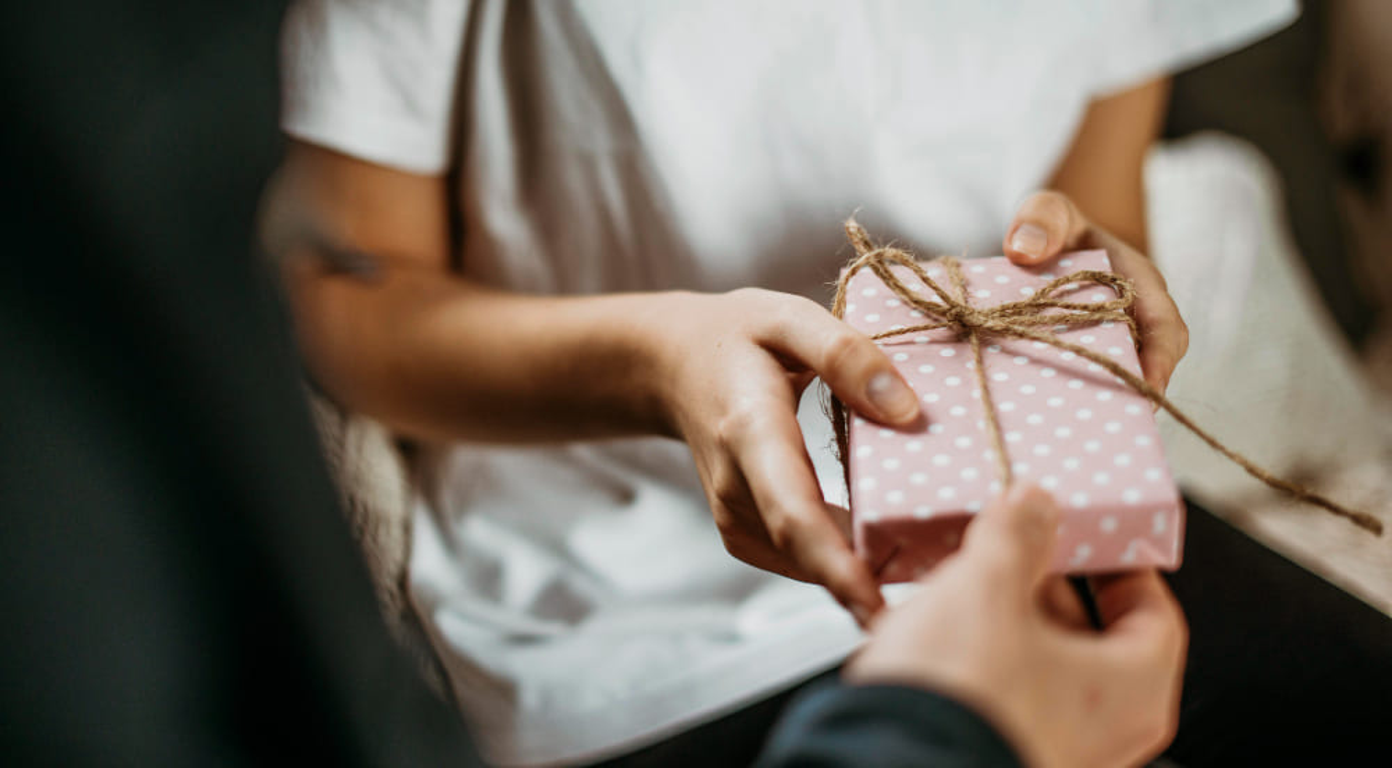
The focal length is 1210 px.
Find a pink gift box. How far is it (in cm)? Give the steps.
Location: (1034, 423)
Edges: (845, 317), (1182, 504)
Span in the image = √((1182 - 845)² + (504 - 317)²) = 385 px
Actual span ≈ 12.5 cm
Distance = focal length · actual span / span in the image = 1210 · 12.5 / 385 = 39.3 cm
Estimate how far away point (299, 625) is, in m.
0.402
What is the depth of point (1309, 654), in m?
0.561
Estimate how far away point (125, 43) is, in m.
0.322
